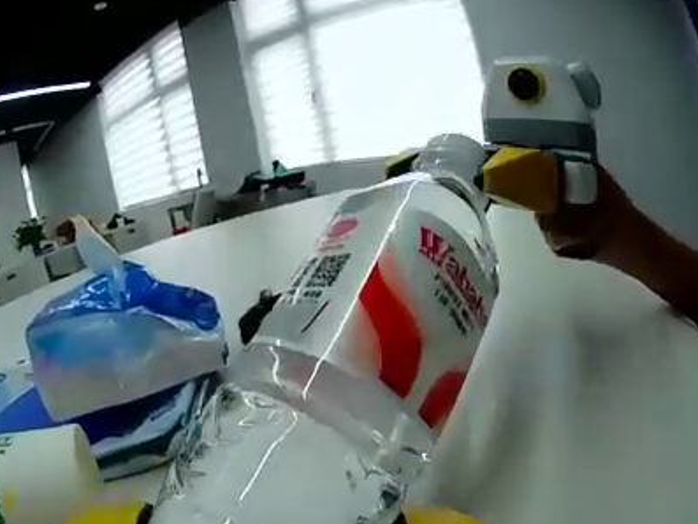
nearest to cam (the point at (340, 465)|the point at (16, 81)): The point at (340, 465).
farther one between the point at (366, 422) and the point at (282, 50): The point at (282, 50).
camera-nearest of the point at (62, 322) and the point at (508, 259): The point at (62, 322).
the point at (303, 345) depth estimate: 8.7 centimeters.
range the point at (303, 345) to the point at (62, 322): 13.5 centimeters.
the point at (508, 259) / the point at (340, 465) distance: 41.1 centimeters.
